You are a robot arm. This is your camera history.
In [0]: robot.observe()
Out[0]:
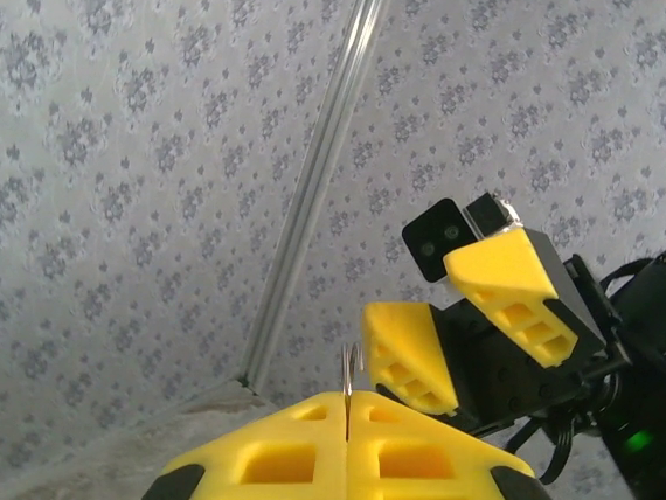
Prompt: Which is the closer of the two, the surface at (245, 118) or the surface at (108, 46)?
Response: the surface at (108, 46)

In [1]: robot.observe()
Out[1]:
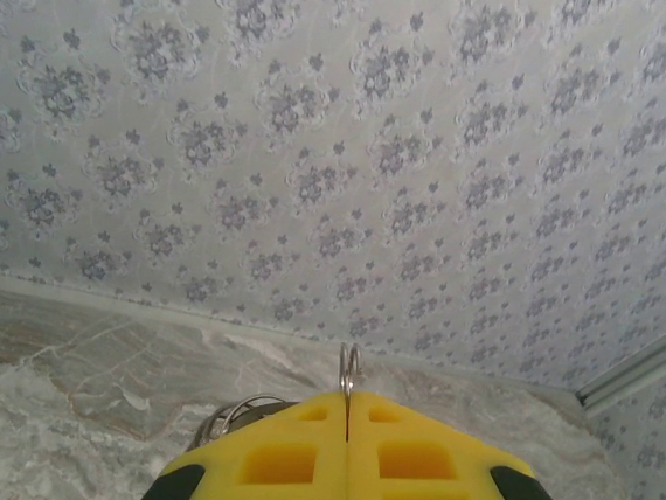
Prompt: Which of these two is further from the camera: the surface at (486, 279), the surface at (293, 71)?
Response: the surface at (486, 279)

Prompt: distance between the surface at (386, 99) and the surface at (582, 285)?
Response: 43.2 cm

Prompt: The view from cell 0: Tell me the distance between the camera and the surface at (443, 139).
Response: 73.0 cm

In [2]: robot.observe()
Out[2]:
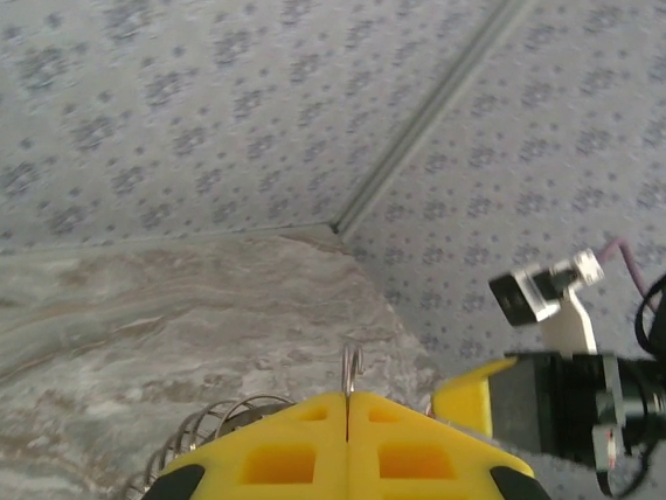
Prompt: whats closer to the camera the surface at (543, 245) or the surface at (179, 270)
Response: the surface at (179, 270)

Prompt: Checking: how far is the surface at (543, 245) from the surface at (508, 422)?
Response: 53.1 cm

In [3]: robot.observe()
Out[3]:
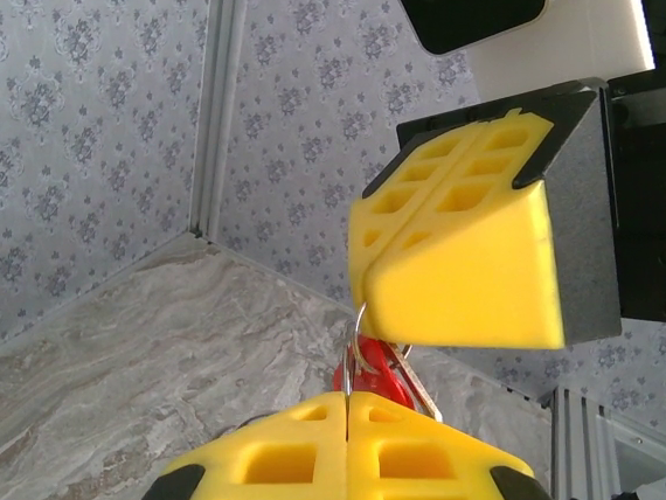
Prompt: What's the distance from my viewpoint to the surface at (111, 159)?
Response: 65.4 cm

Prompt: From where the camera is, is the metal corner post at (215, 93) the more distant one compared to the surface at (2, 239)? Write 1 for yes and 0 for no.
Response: 1

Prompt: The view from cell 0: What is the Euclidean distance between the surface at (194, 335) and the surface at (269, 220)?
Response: 23.1 cm

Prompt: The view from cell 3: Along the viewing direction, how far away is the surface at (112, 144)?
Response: 64.4 cm

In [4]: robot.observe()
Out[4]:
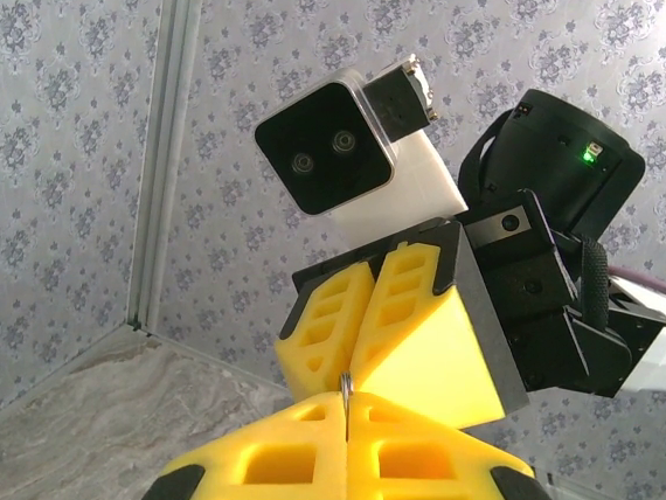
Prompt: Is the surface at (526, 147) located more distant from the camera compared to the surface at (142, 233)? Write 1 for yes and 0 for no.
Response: 0

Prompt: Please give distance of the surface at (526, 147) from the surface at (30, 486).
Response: 64.8 cm

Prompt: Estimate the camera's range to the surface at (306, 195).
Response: 17.8 cm

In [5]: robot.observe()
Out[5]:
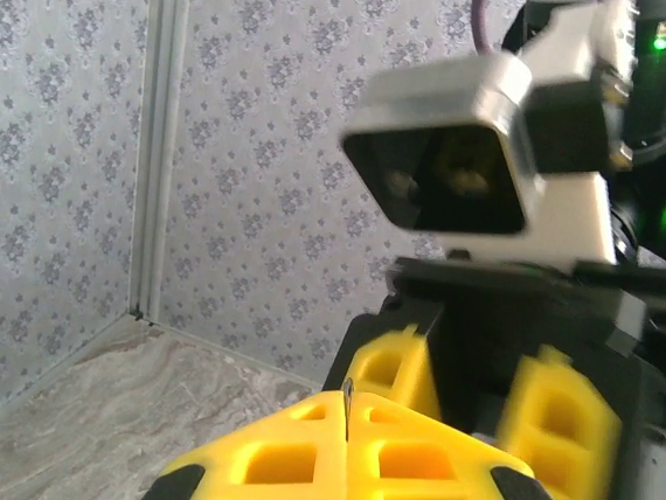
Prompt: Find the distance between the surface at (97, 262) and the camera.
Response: 75.5 cm

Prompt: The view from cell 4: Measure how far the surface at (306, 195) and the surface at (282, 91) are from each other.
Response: 56.9 cm

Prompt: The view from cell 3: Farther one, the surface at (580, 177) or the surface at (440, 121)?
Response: the surface at (440, 121)

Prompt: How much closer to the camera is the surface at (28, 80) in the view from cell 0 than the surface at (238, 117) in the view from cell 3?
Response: 40.2 cm

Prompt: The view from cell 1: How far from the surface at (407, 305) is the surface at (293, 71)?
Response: 36.1 cm

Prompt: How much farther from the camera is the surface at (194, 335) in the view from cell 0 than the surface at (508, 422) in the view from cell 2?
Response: 48.1 cm

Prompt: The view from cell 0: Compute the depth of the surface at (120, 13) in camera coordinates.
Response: 44.5 cm

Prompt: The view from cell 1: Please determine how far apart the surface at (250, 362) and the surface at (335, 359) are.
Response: 12.7 cm

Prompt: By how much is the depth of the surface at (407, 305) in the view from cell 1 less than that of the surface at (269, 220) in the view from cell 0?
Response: 17.4 cm

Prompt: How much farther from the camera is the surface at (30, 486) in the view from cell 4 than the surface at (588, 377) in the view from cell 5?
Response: 44.0 cm

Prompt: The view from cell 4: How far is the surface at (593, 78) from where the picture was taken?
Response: 58.3 cm

